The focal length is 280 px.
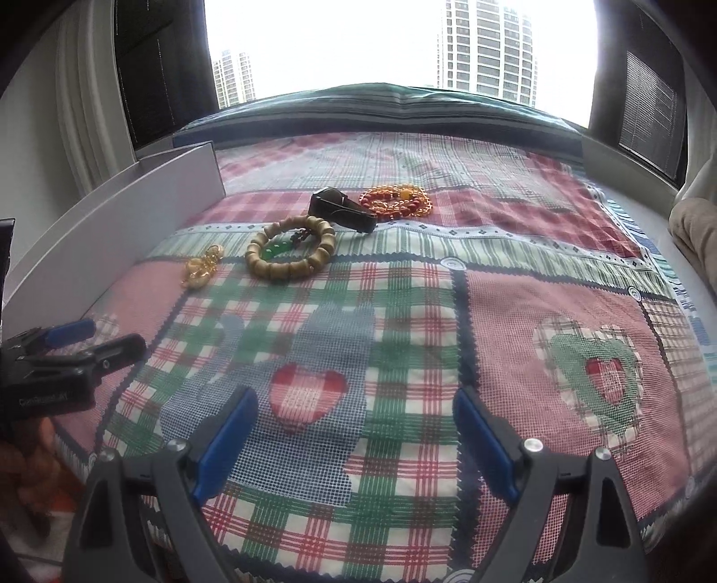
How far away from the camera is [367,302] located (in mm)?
209

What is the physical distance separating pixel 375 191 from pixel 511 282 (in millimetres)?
209

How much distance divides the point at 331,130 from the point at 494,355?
0.65m

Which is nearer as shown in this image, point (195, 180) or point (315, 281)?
point (315, 281)

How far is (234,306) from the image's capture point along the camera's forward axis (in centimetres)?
21.6

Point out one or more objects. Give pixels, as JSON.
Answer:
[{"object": "wooden bead bracelet", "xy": [290, 253]}]

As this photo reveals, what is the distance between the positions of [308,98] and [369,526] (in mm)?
793

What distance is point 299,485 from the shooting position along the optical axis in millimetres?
121

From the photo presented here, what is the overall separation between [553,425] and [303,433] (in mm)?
150

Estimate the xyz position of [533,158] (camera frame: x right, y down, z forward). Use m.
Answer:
(0.419, -0.351, 0.472)

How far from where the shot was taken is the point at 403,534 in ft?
0.32

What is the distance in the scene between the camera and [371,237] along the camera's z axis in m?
0.26

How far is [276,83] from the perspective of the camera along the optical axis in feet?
2.08

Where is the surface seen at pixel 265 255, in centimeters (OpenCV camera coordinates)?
(-8.8, -5.2, 26.0)

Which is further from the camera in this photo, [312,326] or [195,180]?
[195,180]

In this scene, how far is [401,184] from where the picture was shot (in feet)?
1.13

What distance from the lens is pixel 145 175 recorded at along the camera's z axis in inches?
9.90

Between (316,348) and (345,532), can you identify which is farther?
(316,348)
